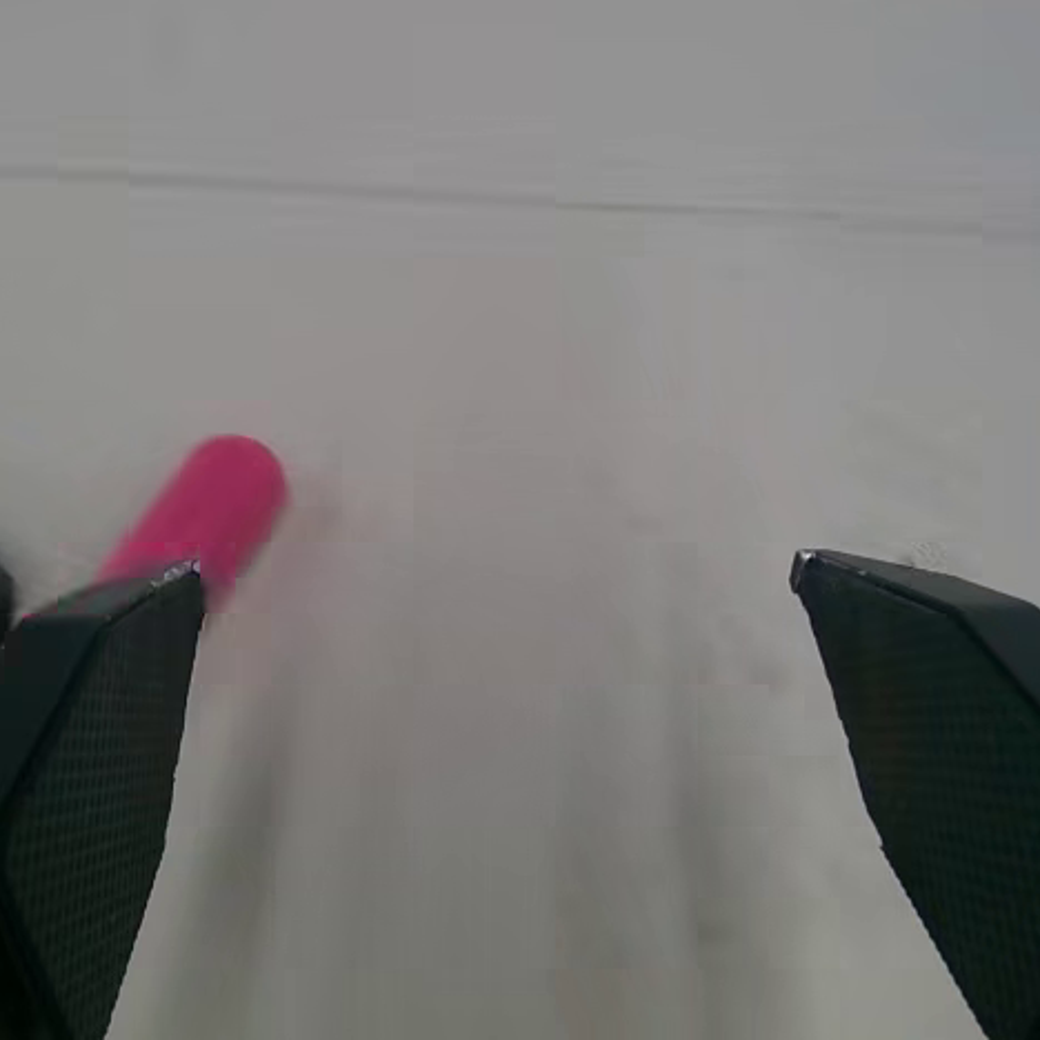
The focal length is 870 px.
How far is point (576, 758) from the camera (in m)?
0.17
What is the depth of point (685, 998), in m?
0.15
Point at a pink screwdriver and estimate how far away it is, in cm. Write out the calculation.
Position in the image: (203, 516)
Edge pixels: (157, 494), (252, 562)
Apparent size = sqrt((252 - 157)**2 + (562 - 494)**2) = 117 px
Actual size ~ 2.5 cm
Distance from the camera = focal length * actual size / apparent size = 870 * 2.5 / 117 = 18.6 cm
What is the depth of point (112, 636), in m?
0.07
